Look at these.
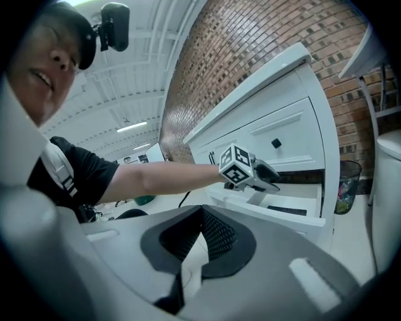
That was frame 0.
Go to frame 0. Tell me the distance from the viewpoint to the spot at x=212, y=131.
0.58 meters
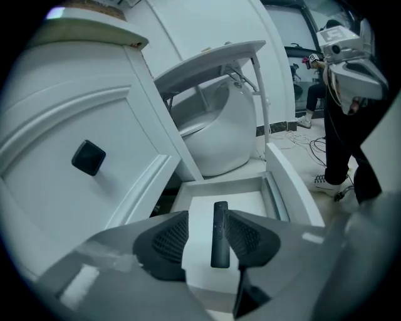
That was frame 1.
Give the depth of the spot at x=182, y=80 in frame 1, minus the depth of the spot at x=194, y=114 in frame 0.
-1.14 meters
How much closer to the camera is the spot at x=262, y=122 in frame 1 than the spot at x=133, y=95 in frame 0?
1.40 meters
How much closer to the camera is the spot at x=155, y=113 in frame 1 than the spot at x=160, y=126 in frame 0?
3.81 meters
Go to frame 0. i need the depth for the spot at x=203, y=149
0.75 meters
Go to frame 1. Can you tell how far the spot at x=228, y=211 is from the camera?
0.10 meters
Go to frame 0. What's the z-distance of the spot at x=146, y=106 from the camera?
2.85 meters
